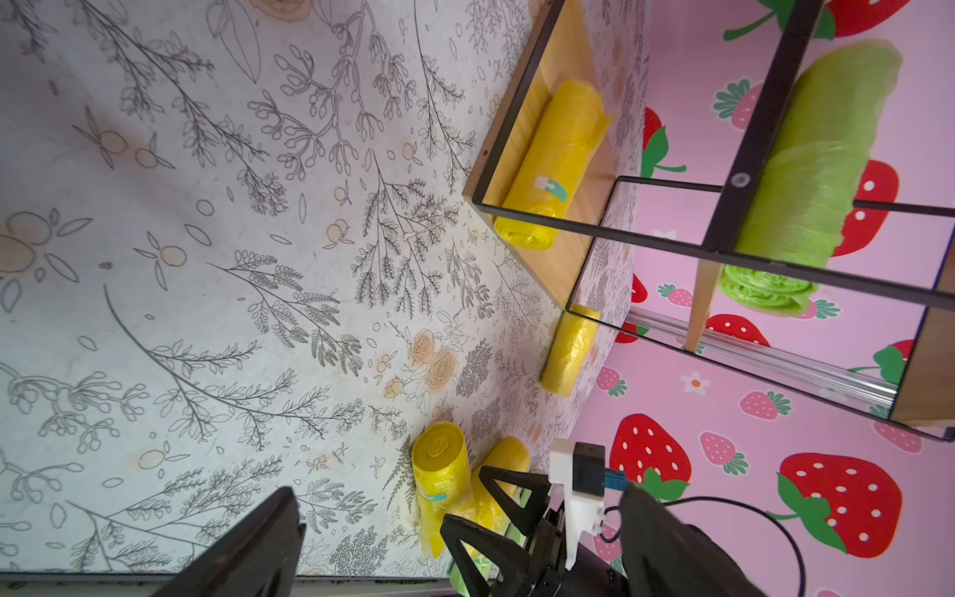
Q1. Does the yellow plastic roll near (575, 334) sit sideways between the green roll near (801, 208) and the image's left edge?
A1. yes

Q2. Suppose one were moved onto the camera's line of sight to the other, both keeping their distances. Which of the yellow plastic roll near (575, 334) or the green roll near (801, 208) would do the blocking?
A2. the green roll

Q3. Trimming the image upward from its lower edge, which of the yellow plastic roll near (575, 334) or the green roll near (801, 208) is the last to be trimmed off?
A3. the green roll

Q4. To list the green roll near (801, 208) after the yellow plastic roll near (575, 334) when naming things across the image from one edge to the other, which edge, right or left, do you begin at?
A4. left

